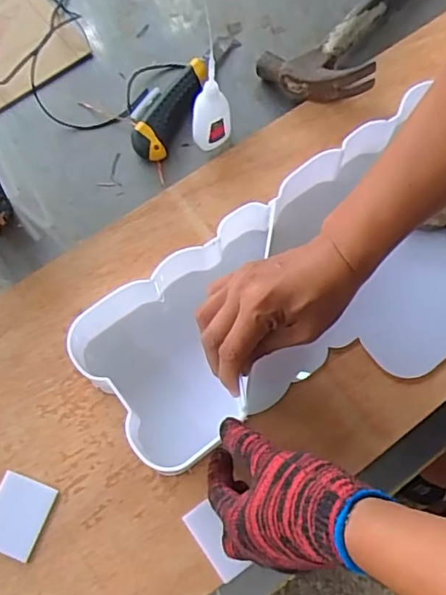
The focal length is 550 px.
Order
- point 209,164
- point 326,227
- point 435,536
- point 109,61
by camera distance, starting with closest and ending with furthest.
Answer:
point 435,536 → point 326,227 → point 209,164 → point 109,61

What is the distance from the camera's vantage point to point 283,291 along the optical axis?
1.370 ft

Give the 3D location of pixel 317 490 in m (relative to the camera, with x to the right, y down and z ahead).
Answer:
(0.061, 0.124, 0.350)

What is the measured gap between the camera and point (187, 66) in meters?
0.646

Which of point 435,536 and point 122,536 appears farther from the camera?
point 122,536

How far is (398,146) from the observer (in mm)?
396

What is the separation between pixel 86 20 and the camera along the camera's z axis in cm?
65.3

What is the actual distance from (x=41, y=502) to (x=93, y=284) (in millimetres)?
208

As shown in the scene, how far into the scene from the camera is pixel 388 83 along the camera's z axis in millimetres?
641

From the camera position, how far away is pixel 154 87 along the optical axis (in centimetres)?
64.3

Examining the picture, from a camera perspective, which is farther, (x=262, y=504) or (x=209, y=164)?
(x=209, y=164)

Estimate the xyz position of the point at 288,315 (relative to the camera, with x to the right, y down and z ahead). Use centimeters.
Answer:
(5.0, 1.4, 42.0)

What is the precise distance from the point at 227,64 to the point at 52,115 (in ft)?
0.673

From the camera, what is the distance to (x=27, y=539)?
461mm

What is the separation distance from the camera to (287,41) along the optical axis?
67.1 centimetres

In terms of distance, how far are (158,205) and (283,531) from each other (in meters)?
0.349

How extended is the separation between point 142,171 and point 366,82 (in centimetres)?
25.8

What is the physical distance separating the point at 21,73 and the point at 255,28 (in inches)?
10.86

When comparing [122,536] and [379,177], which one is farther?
[122,536]

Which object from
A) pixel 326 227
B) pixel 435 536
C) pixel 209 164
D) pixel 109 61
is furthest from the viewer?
pixel 109 61

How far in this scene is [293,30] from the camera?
0.681 metres

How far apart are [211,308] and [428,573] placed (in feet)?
0.807

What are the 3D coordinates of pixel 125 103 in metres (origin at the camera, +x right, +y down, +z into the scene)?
(-0.111, -0.219, 0.643)
